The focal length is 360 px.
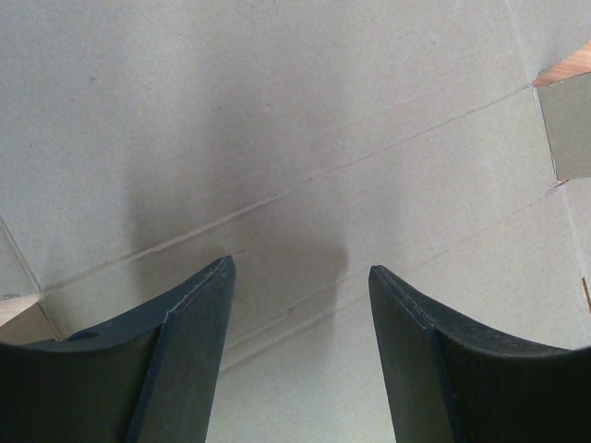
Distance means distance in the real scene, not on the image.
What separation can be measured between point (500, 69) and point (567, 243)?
0.358 ft

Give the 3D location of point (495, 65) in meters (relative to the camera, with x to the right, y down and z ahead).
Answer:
(0.101, -0.083, 0.186)

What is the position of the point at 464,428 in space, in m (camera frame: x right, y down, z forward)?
(0.030, 0.038, 0.066)

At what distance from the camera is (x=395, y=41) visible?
0.168 meters

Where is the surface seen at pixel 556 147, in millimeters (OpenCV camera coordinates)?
(145, -44, 202)

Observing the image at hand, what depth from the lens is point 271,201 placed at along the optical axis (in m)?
0.155

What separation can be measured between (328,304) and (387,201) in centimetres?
5.6

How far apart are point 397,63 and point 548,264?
0.476 ft

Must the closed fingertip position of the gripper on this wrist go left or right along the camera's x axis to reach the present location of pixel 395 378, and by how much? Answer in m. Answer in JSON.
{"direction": "right", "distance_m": 0.029}

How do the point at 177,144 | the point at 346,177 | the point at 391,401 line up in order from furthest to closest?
the point at 346,177 → the point at 177,144 → the point at 391,401

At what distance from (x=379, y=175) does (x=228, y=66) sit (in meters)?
0.082

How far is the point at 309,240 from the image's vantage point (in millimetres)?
161

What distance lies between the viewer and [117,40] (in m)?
0.133

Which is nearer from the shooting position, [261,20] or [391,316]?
[391,316]

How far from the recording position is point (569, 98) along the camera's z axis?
0.197 metres

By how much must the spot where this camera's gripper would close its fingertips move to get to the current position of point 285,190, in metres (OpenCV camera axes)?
(-0.006, -0.033, 0.007)

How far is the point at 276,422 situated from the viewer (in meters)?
0.162

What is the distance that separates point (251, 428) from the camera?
15.9cm

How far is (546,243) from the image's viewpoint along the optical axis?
20.5 centimetres

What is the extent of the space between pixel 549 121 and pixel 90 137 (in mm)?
230

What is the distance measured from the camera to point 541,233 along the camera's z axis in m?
0.204

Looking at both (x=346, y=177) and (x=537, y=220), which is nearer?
(x=346, y=177)

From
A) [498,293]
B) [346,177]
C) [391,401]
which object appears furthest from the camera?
[498,293]

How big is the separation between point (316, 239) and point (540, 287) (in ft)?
0.466

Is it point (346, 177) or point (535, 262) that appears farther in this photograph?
point (535, 262)

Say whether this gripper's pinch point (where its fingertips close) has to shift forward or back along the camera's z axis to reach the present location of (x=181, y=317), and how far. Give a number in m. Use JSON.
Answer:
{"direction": "back", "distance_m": 0.060}

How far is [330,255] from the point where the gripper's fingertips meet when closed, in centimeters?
2.1
